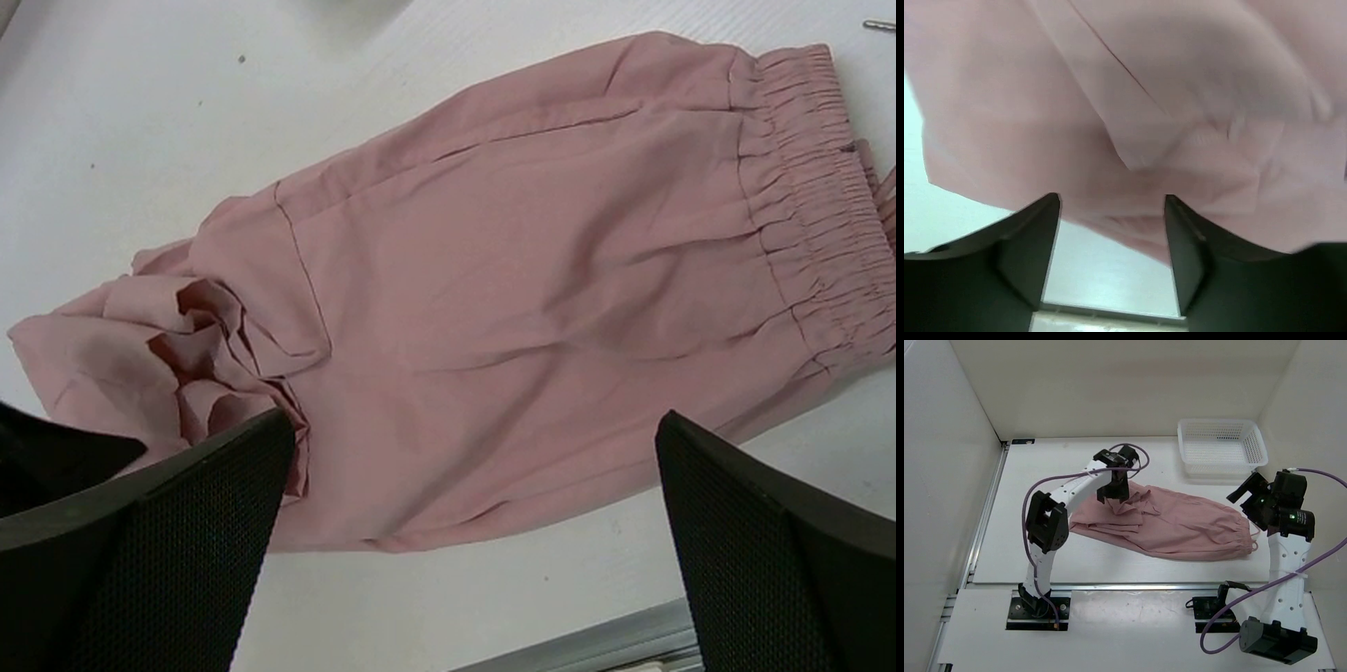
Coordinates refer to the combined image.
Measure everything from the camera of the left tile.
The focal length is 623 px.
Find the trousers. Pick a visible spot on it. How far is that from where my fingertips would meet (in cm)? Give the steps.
Where the fingertips would meet: at (472, 419), depth ≈ 14.9 cm
Trousers: at (530, 278), depth ≈ 33.1 cm
Forward = object depth - fingertip depth = 33.1 - 14.9 = 18.2 cm
Right of the fingertips ≈ 2.3 cm
Down from the fingertips ≈ -5.5 cm
Total distance = √(forward² + right² + down²) = √(18.2² + 2.3² + (-5.5)²) = 19.2 cm
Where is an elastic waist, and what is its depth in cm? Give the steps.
Position in the image: (831, 230)
Opposite edges: (762, 57), (876, 362)
Size in pixels = √((876 - 762)² + (362 - 57)²) = 326 px
Real size ≈ 15.0 cm
Depth = focal length · real size / size in pixels = 623 · 15.0 / 326 = 28.7 cm
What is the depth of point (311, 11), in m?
0.429
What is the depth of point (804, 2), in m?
0.302
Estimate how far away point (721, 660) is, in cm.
10.7
